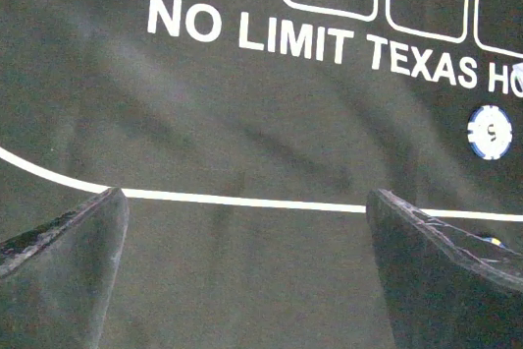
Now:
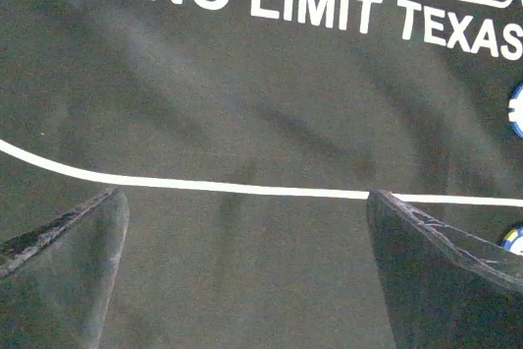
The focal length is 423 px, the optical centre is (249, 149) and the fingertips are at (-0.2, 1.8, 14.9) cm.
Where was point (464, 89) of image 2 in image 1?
[428, 113]
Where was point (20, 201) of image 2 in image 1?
[27, 209]
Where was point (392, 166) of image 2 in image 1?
[366, 181]
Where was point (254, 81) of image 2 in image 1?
[242, 104]
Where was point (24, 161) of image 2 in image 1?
[32, 174]
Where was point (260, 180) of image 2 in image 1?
[248, 193]
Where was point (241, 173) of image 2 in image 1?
[231, 187]
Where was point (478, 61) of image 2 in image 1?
[438, 88]
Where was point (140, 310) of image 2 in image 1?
[137, 312]
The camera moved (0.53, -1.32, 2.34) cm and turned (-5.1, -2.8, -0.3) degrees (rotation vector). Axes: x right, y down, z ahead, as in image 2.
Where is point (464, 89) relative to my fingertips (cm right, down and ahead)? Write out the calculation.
Match in image 1: (428, 113)
Lens distortion: small
Corrected for the turn = (428, 113) rotated by (5.1, 2.8, 0.3) degrees = (455, 74)
Disparity in y = 74 - 89 = -15 px
Pixels from centre = 74 - 149 = -75 px
Depth = (focal length * move down - pixels from centre * move ahead) / disparity = (423 * (-1.32) - (-75) * 2.34) / (-15) = (-558.36 - (-175.5)) / (-15) = -382.86 / (-15) = 25.5 cm
Right of the camera = (x - centre x) * depth / focal length = (464 - 249) * 25.5 / 423 = 13.0 cm
Down from the camera = (y - centre y) * depth / focal length = (89 - 149) * 25.5 / 423 = -3.6 cm
From the fingertips = (right, down, depth) - fingertips = (13.0, -3.6, 25.5) - (-0.2, 1.8, 14.9) = (13.2, -5.4, 10.6) cm
Would the fingertips close on that exact spot? no
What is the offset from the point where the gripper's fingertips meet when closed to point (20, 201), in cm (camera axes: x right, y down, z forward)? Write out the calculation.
Match in image 1: (27, 209)
Lens distortion: small
Corrected for the turn = (27, 209) rotated by (5.1, 2.8, 0.3) degrees = (54, 169)
Disparity in x = 54 - 20 = 34 px
Pixels from centre = 54 - 249 = -195 px
Depth = (focal length * move right - pixels from centre * move ahead) / disparity = (423 * 0.53 - (-195) * 2.34) / 34 = (224.19 - (-456.3)) / 34 = 680.49 / 34 = 20.0 cm
Right of the camera = (x - centre x) * depth / focal length = (20 - 249) * 20.0 / 423 = -10.8 cm
Down from the camera = (y - centre y) * depth / focal length = (201 - 149) * 20.0 / 423 = 2.5 cm
From the fingertips = (right, down, depth) - fingertips = (-10.8, 2.5, 20.0) - (-0.2, 1.8, 14.9) = (-10.6, 0.7, 5.1) cm
Would the fingertips close on that exact spot? no
